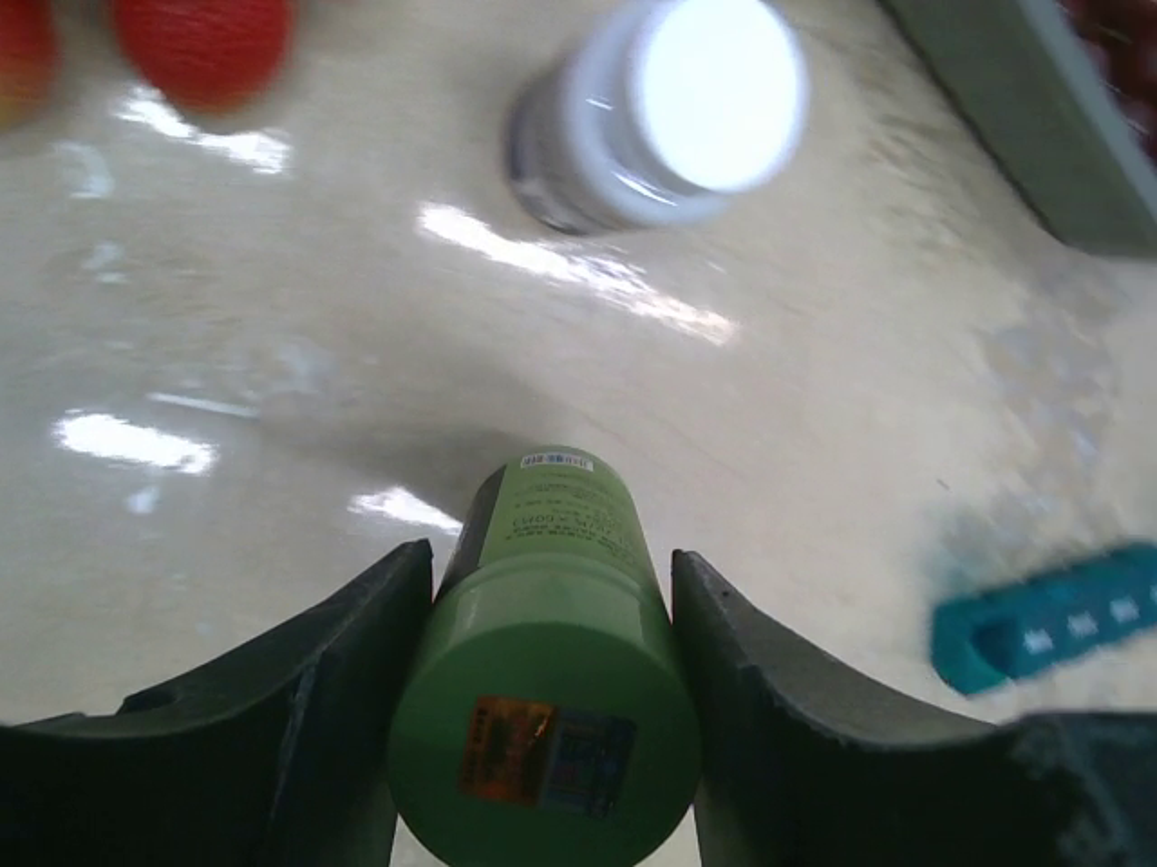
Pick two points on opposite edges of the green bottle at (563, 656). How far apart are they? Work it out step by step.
True size ≈ 3.8 cm
Opposite edges: (416, 656), (677, 656)
Size in the image = 677 - 416 = 261 px
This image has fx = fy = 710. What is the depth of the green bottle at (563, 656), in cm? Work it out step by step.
Distance from the camera = focal length · true size / size in the image = 710 · 3.8 / 261 = 10.3 cm
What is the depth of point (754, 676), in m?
0.078
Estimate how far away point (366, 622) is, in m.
0.096
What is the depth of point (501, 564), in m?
0.117
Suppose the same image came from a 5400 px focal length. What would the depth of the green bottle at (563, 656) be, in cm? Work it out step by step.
Distance from the camera = focal length · true size / size in the image = 5400 · 3.8 / 261 = 78.6 cm
